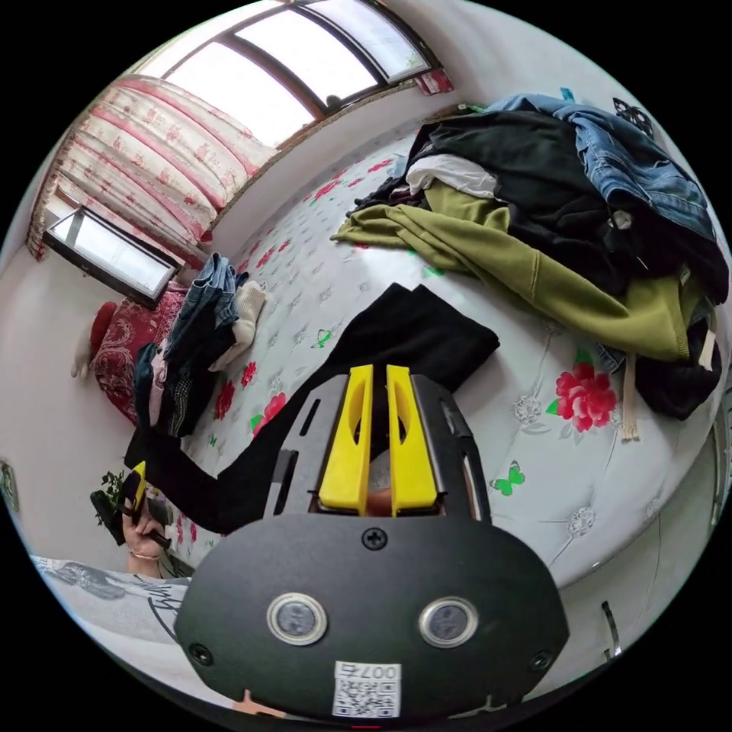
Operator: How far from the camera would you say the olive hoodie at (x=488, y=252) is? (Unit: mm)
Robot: 199
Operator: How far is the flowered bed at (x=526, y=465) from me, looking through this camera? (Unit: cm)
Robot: 16.9
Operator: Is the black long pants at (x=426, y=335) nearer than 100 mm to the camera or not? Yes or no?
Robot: no
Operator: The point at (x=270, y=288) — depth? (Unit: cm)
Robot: 68.5
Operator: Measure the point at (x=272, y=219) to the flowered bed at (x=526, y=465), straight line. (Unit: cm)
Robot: 178.1
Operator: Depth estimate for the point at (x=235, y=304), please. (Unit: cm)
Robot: 53.8
